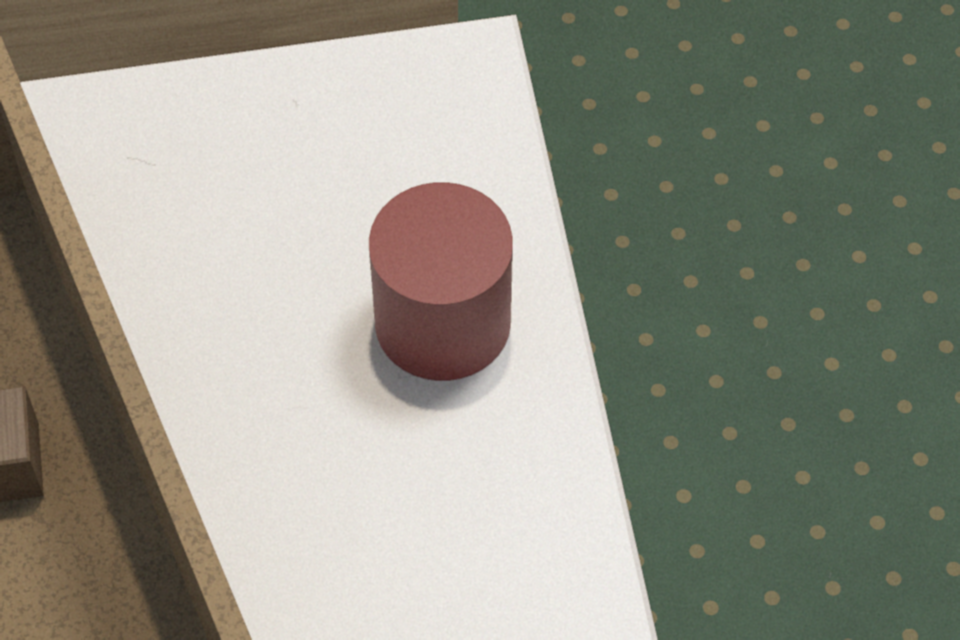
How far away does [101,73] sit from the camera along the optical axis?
78.7 centimetres

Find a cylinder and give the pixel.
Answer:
[441,280]

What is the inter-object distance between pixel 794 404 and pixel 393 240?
3.196 ft

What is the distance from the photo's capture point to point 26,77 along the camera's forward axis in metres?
1.105

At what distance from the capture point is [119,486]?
70.1 centimetres

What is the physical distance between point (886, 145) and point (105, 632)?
117.7cm

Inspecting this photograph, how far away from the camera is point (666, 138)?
1749 mm

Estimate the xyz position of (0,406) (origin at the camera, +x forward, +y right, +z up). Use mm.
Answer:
(686, -148, -27)

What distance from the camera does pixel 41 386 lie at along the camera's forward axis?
72.0cm

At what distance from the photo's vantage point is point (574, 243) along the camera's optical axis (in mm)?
1700

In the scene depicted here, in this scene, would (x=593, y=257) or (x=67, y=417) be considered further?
(x=593, y=257)

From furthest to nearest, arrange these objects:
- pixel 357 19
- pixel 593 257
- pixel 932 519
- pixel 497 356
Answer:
pixel 593 257 > pixel 932 519 > pixel 357 19 > pixel 497 356

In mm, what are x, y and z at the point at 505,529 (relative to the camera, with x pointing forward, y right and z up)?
(697, 8, -66)

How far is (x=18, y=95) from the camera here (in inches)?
27.15

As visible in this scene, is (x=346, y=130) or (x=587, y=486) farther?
(x=346, y=130)

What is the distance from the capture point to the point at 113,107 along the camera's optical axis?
0.779 meters

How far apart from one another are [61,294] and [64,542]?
9.0 cm

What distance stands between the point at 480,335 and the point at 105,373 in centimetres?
11.8
